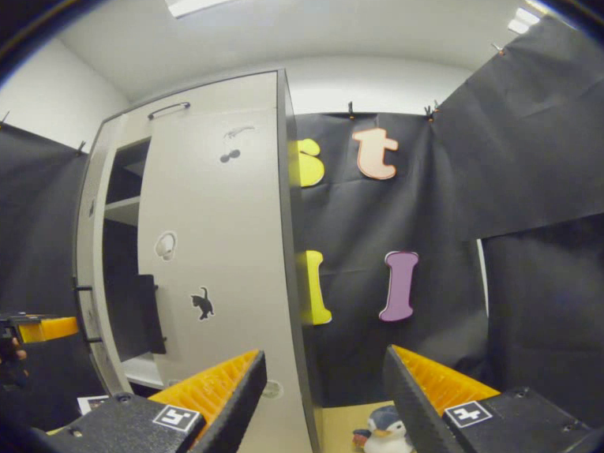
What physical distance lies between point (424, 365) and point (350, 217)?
0.896 metres

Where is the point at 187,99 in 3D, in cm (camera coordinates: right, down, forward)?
(-28.0, -35.9, 49.9)

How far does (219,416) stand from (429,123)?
4.471ft

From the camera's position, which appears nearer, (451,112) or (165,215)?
(165,215)

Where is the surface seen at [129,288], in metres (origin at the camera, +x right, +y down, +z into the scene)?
(-0.502, 0.184, 0.584)

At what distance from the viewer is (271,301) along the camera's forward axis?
1.236ft

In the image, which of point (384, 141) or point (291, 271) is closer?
point (291, 271)

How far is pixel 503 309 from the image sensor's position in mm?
624

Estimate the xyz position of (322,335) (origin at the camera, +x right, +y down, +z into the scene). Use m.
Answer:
(0.078, 0.486, 0.912)

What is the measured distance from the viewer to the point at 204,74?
149.7 cm

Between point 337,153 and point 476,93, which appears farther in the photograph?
point 337,153

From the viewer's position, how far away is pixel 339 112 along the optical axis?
45.00 inches

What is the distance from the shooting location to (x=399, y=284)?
36.12 inches

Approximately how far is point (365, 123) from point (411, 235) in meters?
0.641

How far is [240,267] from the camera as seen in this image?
39.2 centimetres

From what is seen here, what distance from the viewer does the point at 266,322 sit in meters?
0.370

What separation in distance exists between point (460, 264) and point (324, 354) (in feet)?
2.323

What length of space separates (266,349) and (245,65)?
6.410 ft

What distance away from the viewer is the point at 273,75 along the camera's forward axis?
50.3 cm

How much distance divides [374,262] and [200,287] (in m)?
0.715

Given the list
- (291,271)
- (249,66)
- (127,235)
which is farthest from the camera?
(249,66)

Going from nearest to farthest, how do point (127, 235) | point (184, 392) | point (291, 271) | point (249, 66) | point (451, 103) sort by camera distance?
point (184, 392) < point (291, 271) < point (127, 235) < point (451, 103) < point (249, 66)

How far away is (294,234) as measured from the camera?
42.7 cm
